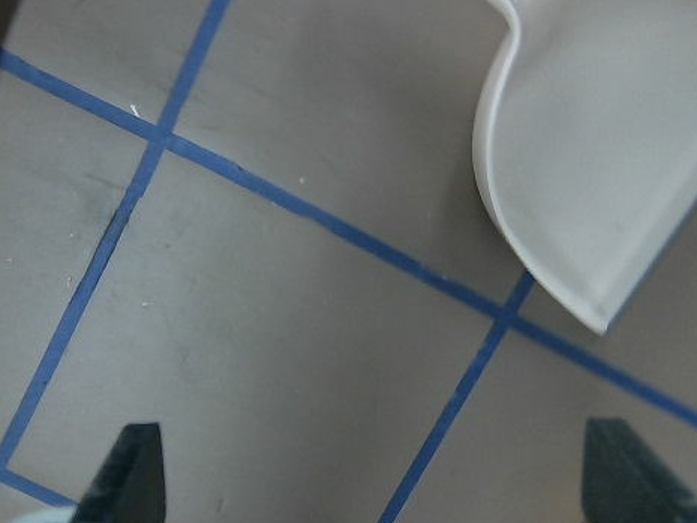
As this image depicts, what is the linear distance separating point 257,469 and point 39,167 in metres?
0.231

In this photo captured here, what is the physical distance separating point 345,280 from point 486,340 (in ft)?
0.323

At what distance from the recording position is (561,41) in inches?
16.49

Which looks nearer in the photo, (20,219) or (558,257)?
(20,219)

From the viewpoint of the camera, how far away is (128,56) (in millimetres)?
399

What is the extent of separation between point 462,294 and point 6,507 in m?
0.321

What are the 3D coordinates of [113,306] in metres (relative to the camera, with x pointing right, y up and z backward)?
(-0.144, -0.028, -0.424)

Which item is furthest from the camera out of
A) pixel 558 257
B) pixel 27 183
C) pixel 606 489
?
pixel 558 257

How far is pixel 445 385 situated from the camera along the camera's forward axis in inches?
17.82

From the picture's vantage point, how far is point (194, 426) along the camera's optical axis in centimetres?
44.3

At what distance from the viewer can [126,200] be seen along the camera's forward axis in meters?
0.413

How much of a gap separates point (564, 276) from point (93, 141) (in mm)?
295

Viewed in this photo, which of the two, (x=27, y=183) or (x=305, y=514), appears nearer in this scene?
(x=27, y=183)

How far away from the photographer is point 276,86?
0.410 meters

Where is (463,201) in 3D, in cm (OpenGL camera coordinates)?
(7.1, 3.7, -43.3)

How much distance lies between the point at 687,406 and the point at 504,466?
127mm

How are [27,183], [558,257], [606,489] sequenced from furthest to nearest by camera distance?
[558,257] → [27,183] → [606,489]

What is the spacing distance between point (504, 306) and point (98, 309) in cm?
25.2

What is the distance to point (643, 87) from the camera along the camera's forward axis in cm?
42.9

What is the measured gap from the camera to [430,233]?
0.434 m

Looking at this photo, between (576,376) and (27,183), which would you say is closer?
(27,183)

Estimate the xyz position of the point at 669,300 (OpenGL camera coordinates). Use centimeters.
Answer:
(20.5, -2.5, -45.5)

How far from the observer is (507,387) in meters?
0.457
